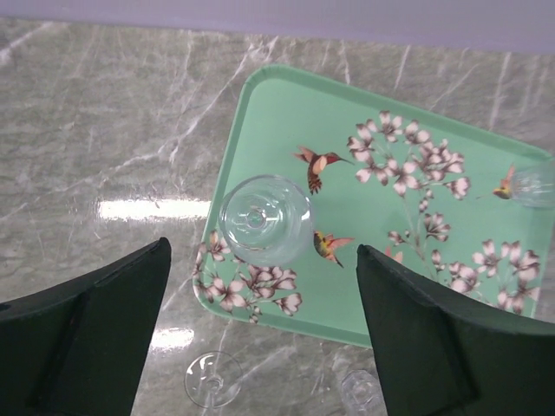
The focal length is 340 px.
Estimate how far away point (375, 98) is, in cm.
42.9
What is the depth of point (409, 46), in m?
0.45
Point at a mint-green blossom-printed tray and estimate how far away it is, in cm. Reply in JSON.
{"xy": [408, 199], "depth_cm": 44.0}
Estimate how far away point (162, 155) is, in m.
0.40
